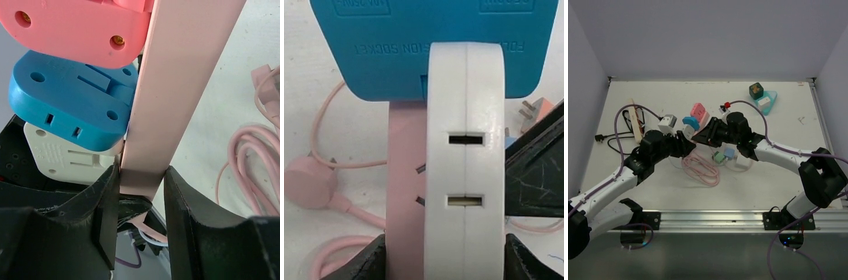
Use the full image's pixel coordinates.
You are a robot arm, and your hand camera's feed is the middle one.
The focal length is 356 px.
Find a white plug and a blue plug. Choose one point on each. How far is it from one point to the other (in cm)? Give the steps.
White plug: at (464, 187), depth ≈ 9.7 cm
Blue plug: at (431, 24), depth ≈ 9.9 cm
Offset in the image plane ≈ 4.7 cm
Depth offset = 9.9 - 9.7 = 0.2 cm
Straight-line distance = √(offset in the image plane² + depth offset²) = √(4.7² + 0.2²) = 4.7 cm
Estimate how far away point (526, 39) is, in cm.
10.3
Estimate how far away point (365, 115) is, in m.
0.30
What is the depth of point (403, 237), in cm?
12.6
